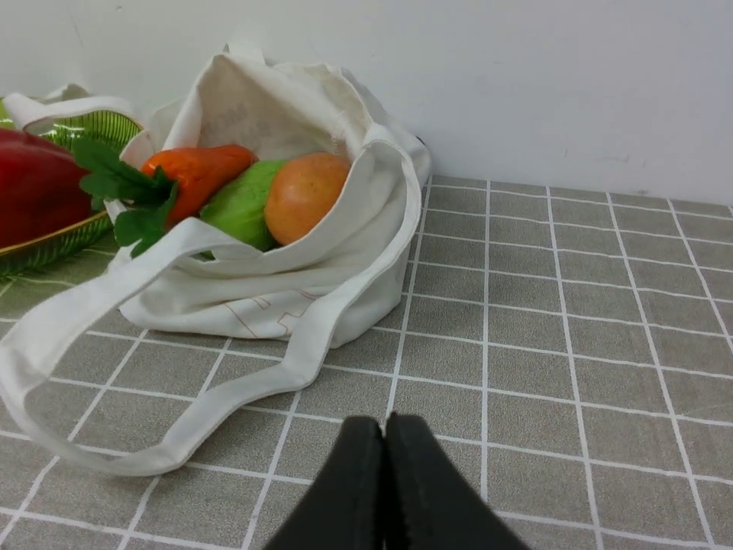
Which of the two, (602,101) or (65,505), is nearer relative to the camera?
(65,505)

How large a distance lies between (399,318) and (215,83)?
7.79 inches

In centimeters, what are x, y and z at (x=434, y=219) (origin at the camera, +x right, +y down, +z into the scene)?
(5.1, -4.1, 51.7)

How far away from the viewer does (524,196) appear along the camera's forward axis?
56.0 centimetres

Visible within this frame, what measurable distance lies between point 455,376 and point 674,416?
11.3 centimetres

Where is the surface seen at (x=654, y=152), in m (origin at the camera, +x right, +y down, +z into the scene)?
(0.227, -0.097, 0.555)

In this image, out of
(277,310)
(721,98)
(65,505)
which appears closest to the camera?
(65,505)

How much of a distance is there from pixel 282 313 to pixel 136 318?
78 mm

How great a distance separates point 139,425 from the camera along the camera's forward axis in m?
0.321

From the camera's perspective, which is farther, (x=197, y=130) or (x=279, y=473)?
(x=197, y=130)

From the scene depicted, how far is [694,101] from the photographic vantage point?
52.5cm

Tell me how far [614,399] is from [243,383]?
194 millimetres

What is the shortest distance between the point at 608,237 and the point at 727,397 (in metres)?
0.168

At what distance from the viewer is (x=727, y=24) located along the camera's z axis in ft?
1.597

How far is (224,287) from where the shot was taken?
38.3 cm

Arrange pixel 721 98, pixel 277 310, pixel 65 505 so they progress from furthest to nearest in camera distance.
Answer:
pixel 721 98 → pixel 277 310 → pixel 65 505

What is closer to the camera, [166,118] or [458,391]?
[458,391]

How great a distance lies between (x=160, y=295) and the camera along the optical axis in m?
0.374

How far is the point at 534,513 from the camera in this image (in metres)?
0.302

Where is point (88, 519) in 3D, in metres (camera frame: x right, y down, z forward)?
(-0.112, 0.099, 0.277)

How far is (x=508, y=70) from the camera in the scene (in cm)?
52.4

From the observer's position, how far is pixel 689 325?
0.434m

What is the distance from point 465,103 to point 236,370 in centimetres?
29.9
